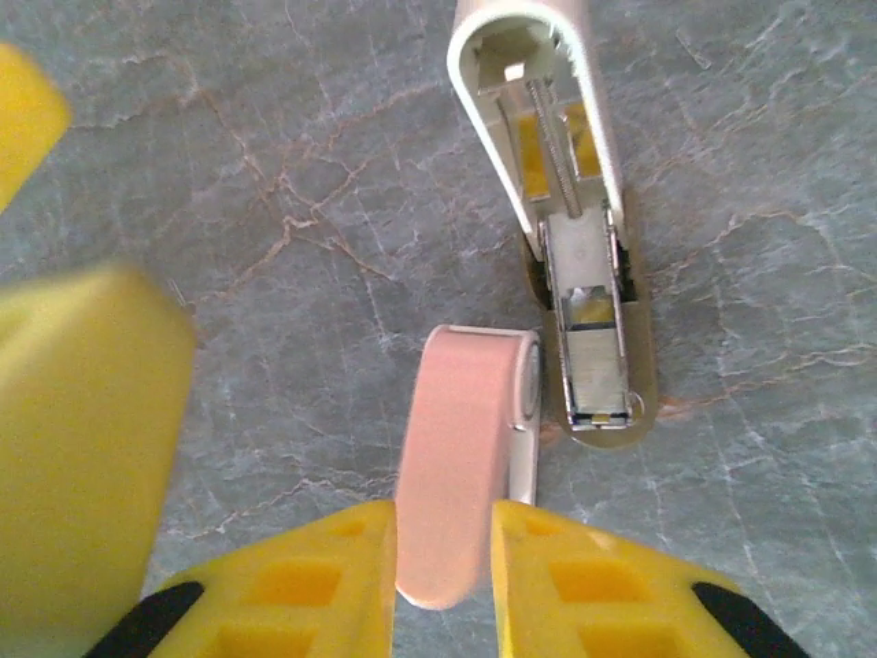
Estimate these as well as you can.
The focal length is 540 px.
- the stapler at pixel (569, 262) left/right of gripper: right
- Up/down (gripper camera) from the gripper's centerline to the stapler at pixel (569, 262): up
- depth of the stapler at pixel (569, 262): 13 cm
